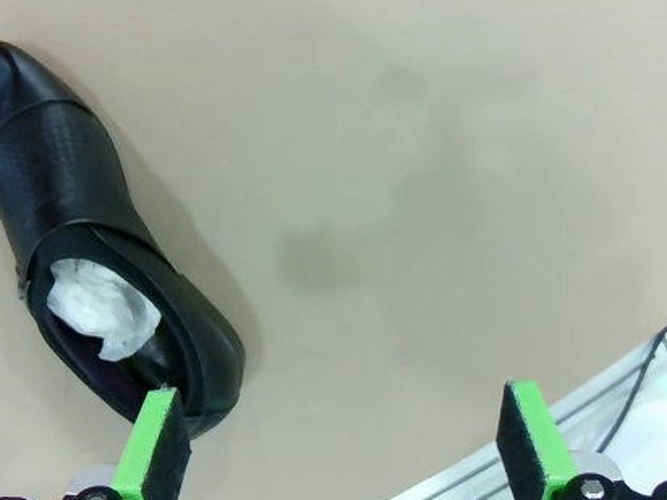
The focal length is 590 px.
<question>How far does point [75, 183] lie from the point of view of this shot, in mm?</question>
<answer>287</answer>
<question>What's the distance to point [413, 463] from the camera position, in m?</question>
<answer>0.370</answer>
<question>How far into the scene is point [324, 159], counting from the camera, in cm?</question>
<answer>34.7</answer>
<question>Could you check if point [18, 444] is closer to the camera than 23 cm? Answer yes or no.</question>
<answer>no</answer>
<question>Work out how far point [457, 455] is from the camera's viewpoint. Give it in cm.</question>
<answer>36.9</answer>
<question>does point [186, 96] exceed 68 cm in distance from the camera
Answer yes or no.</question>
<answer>no</answer>
